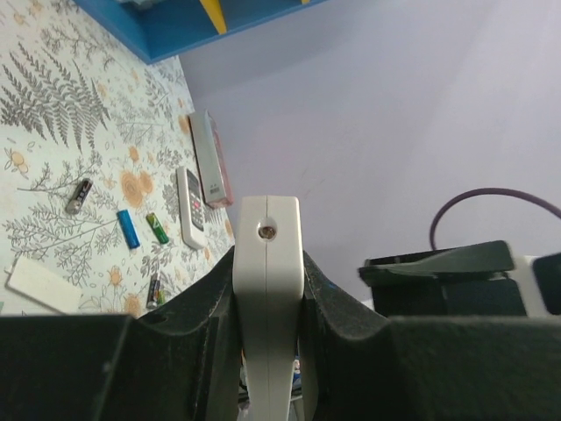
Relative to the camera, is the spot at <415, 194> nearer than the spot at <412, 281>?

no

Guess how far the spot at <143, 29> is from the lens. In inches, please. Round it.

That's 21 in.

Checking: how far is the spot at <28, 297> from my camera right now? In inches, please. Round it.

Approximately 9 in.

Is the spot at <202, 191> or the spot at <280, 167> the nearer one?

I'd say the spot at <202, 191>.

